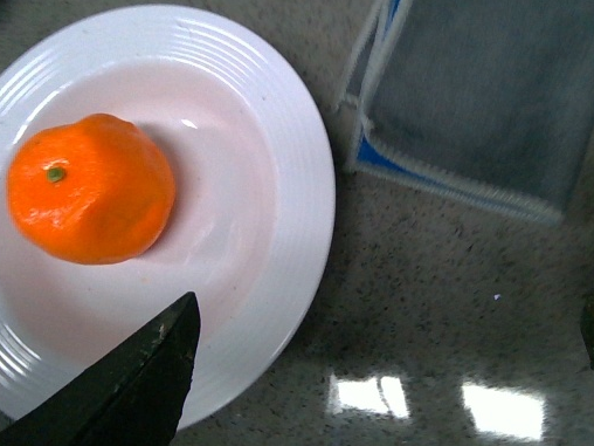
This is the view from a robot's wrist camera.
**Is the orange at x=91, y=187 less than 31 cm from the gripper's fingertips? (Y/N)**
Y

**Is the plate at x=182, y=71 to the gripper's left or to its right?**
The side of the gripper that the plate at x=182, y=71 is on is the left.

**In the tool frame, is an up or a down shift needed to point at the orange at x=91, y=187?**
To aim directly at the orange at x=91, y=187, the end effector must shift, in its own frame, down.

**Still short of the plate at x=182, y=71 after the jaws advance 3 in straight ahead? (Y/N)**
Y

